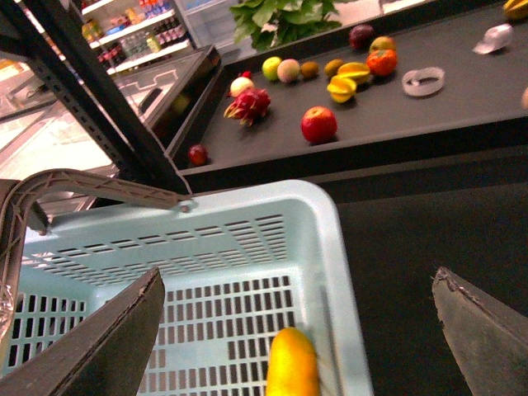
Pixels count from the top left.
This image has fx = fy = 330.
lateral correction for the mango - Right.
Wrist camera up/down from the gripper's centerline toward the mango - Down.
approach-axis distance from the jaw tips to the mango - 0.125 m.
